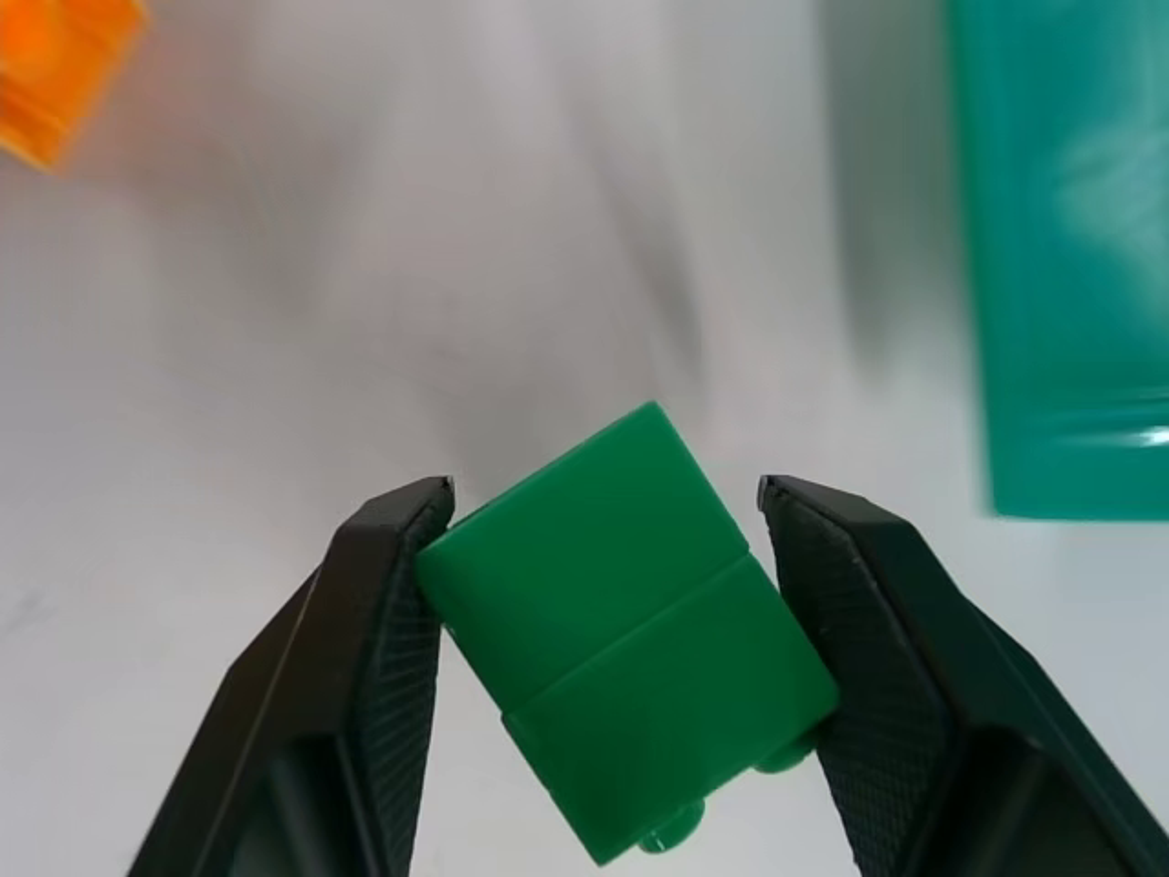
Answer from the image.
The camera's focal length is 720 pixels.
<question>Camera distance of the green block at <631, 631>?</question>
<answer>7.8 centimeters, roughly.</answer>
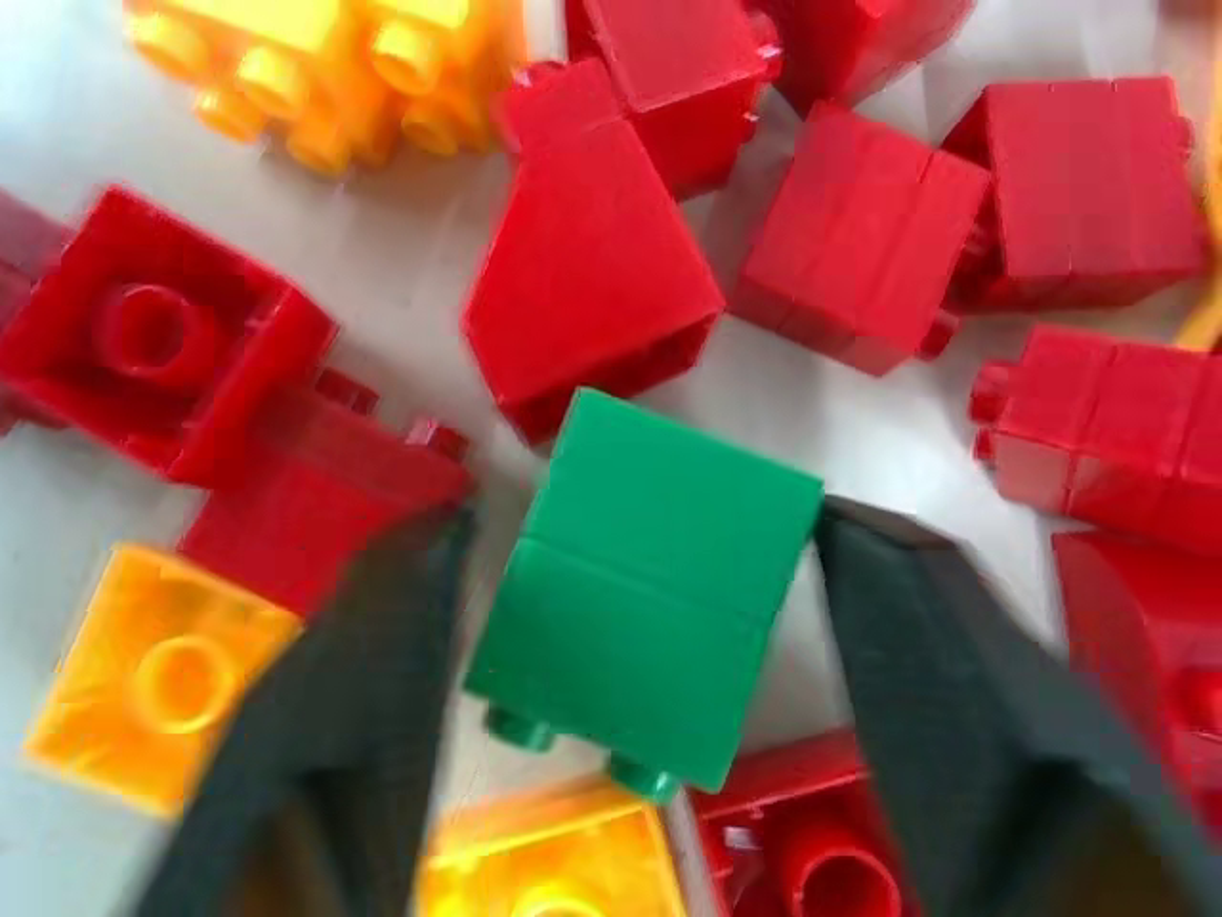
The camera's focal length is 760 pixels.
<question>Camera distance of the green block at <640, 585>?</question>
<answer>9.0 centimeters, roughly.</answer>
